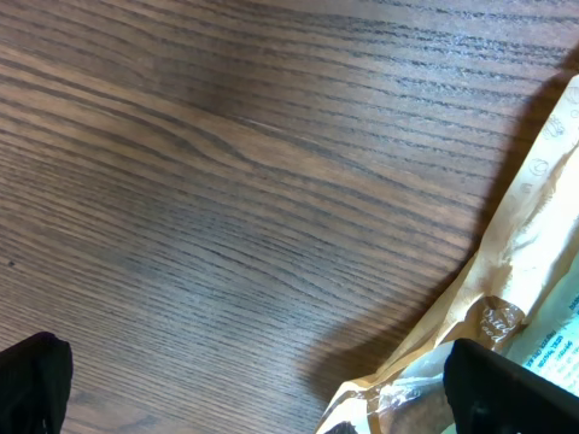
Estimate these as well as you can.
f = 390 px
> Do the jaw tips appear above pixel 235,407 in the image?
yes
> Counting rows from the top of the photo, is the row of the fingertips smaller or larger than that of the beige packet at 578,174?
larger
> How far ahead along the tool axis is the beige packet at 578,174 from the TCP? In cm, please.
5
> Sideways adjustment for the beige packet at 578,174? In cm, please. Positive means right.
11
